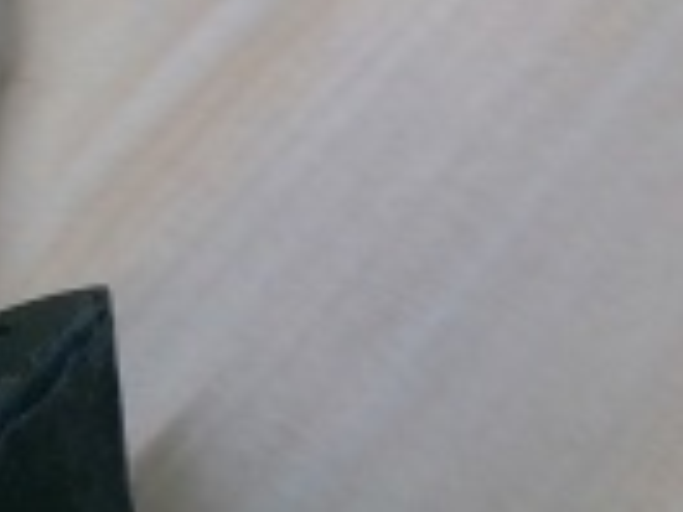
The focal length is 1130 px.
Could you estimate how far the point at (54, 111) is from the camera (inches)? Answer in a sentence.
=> The range from the camera to the point at (54, 111) is 5.2 in.
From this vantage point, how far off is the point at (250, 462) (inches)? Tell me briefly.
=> The point at (250, 462) sits 4.3 in from the camera.
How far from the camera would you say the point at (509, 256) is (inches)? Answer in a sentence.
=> Along the camera's viewing axis, the point at (509, 256) is 4.6 in out.
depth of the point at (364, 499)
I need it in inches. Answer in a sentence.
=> The camera sees the point at (364, 499) at a depth of 4.2 in.
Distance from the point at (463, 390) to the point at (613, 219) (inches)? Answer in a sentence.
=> The point at (463, 390) lies at a distance from the point at (613, 219) of about 1.0 in.
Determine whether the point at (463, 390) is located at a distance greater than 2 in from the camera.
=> yes
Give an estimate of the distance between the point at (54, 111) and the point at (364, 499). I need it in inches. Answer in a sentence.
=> The vector from the point at (54, 111) to the point at (364, 499) has a length of 2.3 in.
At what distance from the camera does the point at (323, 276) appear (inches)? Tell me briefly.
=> The point at (323, 276) sits 4.6 in from the camera.
